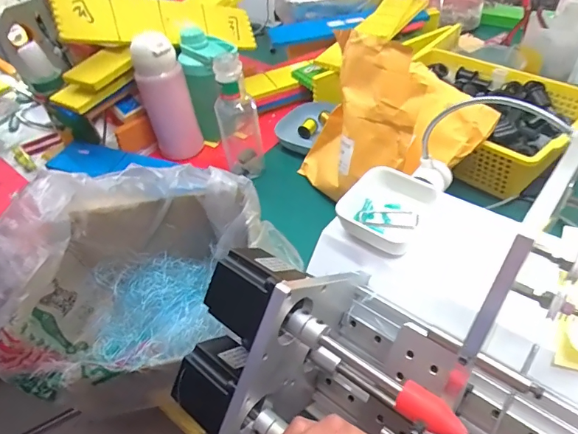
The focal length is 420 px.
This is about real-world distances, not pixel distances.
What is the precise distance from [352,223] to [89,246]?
301mm

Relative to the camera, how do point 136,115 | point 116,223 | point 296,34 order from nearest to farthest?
point 116,223 < point 136,115 < point 296,34

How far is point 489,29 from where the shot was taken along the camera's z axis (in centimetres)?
103.3

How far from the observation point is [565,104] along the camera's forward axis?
0.651 m

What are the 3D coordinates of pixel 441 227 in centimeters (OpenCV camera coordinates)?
(14.1, 1.0, 38.9)

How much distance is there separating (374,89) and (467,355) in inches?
14.09

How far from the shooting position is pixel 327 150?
0.663 metres

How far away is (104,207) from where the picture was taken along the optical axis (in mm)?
472

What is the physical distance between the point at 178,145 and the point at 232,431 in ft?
1.883

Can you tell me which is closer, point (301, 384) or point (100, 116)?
point (301, 384)

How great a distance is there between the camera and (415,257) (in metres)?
0.384

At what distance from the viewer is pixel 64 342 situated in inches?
17.69

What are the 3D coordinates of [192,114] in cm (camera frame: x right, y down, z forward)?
(-17.3, -18.2, 75.7)

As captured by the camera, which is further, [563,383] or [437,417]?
[563,383]

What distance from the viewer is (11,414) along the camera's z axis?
4.069ft

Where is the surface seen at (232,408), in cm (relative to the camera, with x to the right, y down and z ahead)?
(-4.0, 13.5, 29.8)

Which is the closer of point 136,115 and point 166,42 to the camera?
point 166,42

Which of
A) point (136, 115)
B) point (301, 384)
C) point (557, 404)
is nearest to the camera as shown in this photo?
point (557, 404)

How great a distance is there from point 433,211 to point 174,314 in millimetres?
302

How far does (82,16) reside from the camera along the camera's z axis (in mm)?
646

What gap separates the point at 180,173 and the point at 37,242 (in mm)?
156

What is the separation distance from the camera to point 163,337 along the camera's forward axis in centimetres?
46.3

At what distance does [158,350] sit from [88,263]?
13.5 cm
